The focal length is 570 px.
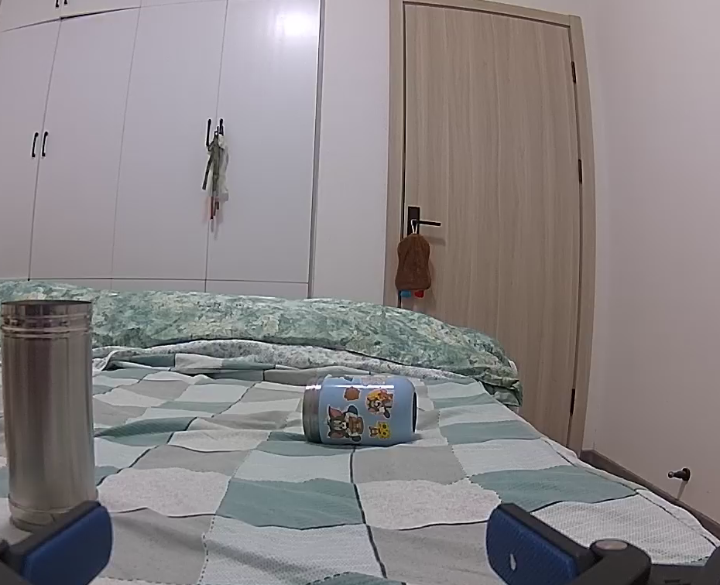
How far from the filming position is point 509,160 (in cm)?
238.8

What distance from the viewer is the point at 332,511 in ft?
1.238

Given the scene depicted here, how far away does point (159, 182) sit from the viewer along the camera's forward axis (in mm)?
2331

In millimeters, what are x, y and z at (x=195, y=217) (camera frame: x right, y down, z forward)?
(-676, -322, 2329)

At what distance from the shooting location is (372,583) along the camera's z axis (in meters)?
0.243

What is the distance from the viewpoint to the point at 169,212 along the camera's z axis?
2.327 metres

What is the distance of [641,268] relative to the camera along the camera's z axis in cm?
203.7

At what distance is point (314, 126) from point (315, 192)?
290 millimetres

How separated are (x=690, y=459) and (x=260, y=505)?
1.714 meters

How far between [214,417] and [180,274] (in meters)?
1.737

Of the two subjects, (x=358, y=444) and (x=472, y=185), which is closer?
(x=358, y=444)

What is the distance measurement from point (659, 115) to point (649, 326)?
786 mm

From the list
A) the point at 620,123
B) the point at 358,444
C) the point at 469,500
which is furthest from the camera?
the point at 620,123

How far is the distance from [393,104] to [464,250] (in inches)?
27.00

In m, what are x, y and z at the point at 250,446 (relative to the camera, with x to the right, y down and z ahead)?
(-0.111, 0.156, 0.565)

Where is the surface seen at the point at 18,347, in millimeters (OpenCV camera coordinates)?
(-203, 28, 302)

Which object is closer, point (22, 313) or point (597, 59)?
point (22, 313)

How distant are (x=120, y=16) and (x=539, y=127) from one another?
77.92 inches

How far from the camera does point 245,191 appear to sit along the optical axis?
2341 mm

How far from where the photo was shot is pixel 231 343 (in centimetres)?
109.9

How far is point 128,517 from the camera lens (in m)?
0.327

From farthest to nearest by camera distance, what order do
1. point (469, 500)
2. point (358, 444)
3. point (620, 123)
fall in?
point (620, 123), point (358, 444), point (469, 500)
